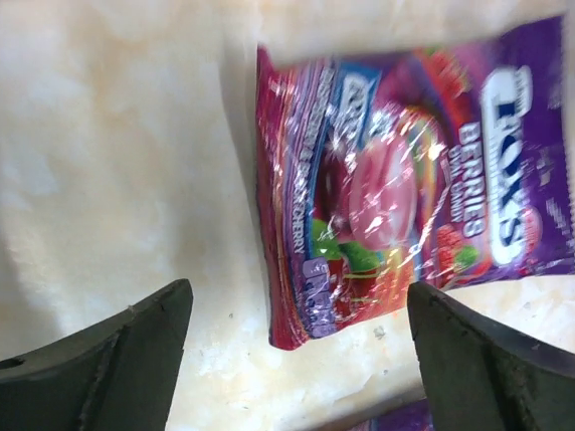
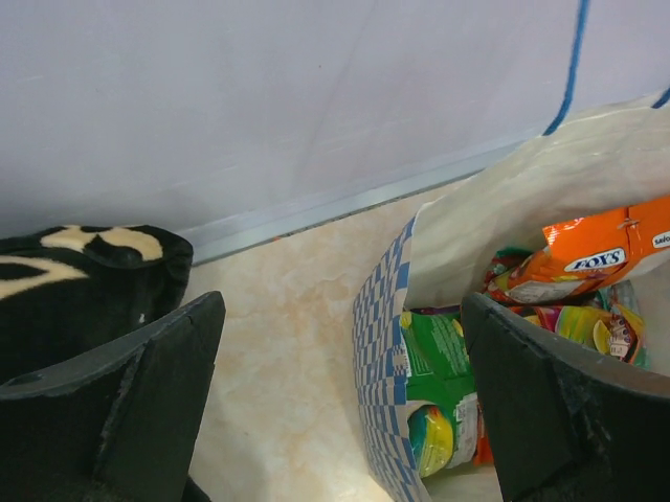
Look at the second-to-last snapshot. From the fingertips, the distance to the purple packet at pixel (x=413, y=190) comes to 7.2cm.
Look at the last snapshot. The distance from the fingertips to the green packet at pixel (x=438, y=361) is 18.0cm.
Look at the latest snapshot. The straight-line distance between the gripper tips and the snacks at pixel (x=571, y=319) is 23.7cm.
